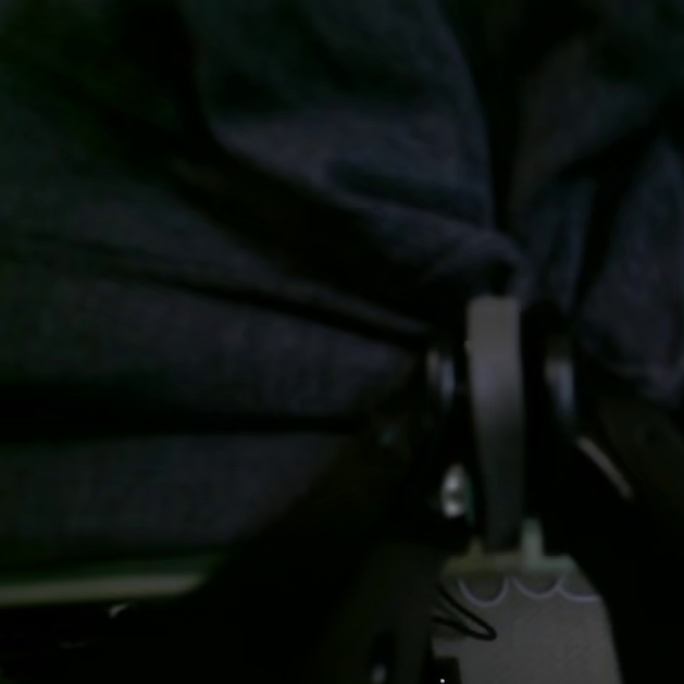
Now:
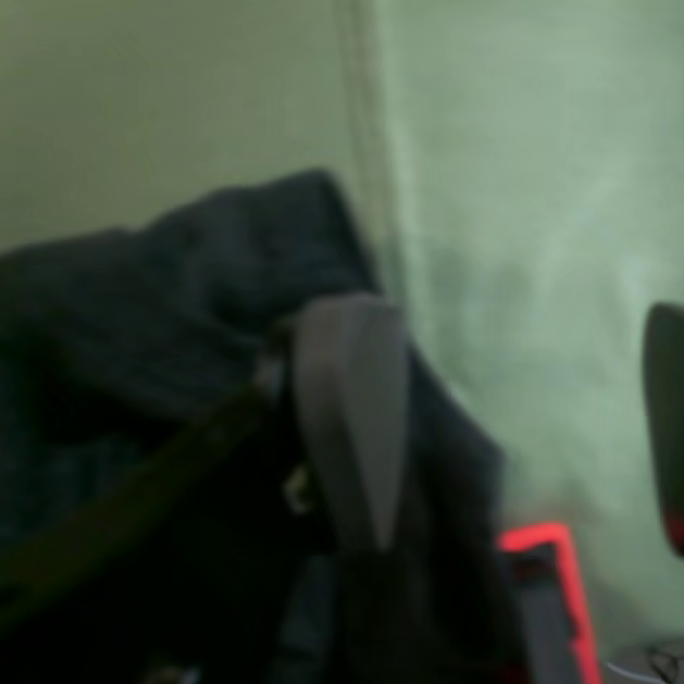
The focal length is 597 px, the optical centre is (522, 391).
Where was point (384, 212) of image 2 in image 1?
out of view
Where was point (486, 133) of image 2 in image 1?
out of view
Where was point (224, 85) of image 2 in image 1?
out of view
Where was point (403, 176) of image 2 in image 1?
out of view
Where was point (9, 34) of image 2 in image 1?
out of view
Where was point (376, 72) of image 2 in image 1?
out of view
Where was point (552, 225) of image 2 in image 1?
out of view
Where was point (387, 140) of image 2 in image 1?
out of view
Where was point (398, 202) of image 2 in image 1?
out of view
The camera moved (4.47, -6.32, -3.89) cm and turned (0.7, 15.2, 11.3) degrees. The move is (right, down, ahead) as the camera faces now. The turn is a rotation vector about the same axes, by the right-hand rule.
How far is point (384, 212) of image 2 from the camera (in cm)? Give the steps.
In image 1: out of view, so can't triangulate
Depth ≈ 18.2 cm
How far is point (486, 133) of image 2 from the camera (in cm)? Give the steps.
In image 1: out of view, so can't triangulate
Depth ≈ 18.9 cm
